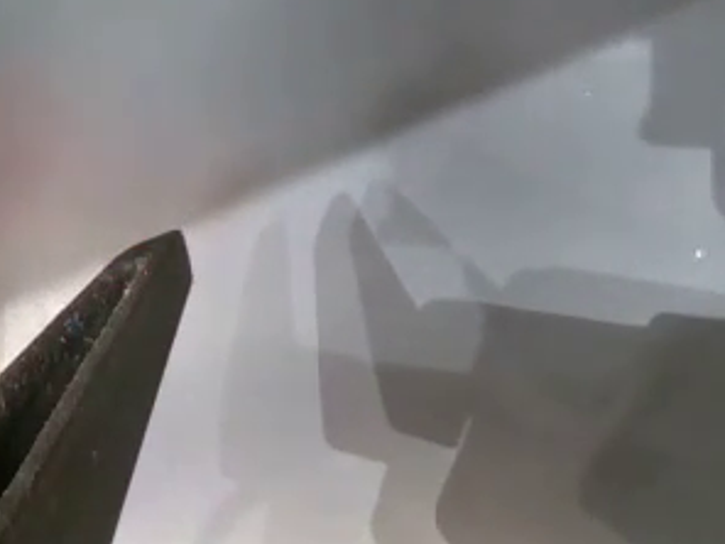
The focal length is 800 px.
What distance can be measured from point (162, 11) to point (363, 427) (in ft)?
0.382

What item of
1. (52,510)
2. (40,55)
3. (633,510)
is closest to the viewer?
(52,510)

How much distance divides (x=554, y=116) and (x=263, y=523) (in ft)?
0.334

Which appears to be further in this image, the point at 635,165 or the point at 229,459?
the point at 229,459

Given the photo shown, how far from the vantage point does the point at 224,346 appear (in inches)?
7.18

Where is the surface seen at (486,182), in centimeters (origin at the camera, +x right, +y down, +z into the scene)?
(2.5, -1.7, 15.3)

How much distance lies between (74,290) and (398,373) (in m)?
0.097

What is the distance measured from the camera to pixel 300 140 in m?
0.179

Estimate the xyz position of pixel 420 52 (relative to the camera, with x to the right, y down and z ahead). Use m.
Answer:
(0.013, -0.045, 0.166)

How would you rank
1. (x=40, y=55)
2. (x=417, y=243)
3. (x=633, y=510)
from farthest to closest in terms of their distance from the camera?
(x=40, y=55)
(x=417, y=243)
(x=633, y=510)

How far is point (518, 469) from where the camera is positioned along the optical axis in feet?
0.469

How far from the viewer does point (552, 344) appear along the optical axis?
0.142 meters

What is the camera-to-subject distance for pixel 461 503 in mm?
147

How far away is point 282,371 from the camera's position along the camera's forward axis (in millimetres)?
173

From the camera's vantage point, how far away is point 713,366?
0.128m

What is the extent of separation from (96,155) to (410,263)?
97 millimetres

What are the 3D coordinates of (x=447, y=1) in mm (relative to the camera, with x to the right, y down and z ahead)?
(18, -55, 164)

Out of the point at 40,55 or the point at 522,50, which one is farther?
the point at 40,55

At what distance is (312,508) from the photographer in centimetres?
16.4

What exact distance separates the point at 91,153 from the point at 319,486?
107mm

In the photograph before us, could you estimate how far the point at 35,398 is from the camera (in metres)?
0.094

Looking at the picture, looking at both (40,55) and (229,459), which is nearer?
(229,459)
